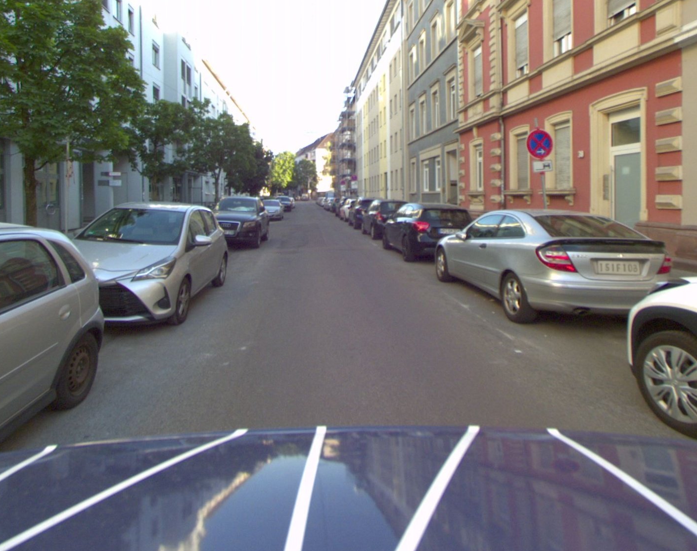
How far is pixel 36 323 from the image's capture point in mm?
2977

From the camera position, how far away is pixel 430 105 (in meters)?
23.5

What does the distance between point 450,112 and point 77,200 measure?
17199 mm

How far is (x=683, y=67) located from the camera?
792 cm

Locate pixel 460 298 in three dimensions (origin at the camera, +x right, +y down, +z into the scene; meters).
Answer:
(1.84, 0.33, 7.77)

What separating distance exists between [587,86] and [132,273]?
10.7 meters

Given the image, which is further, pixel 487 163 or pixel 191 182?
pixel 191 182

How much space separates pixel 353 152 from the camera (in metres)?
63.6

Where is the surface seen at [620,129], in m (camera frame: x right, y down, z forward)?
(6.27, -3.39, 10.40)

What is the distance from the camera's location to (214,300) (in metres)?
7.76

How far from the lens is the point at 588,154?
10.8 metres

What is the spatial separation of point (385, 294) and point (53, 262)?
5351 mm

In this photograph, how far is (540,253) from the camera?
5.26m

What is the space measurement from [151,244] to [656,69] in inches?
389

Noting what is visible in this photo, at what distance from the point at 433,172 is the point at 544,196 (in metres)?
11.9

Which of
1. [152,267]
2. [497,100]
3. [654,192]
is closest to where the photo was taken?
[152,267]

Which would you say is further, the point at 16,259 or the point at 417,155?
the point at 417,155

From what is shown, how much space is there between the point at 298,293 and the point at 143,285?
3.26 meters

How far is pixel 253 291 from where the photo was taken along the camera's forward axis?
8328 mm

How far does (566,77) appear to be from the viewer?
37.0ft

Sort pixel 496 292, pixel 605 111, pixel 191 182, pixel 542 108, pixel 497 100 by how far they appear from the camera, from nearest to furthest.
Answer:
1. pixel 496 292
2. pixel 605 111
3. pixel 542 108
4. pixel 497 100
5. pixel 191 182

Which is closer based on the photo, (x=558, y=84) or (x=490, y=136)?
(x=558, y=84)

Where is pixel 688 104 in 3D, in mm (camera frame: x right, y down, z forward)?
(6020, -3048, 7968)
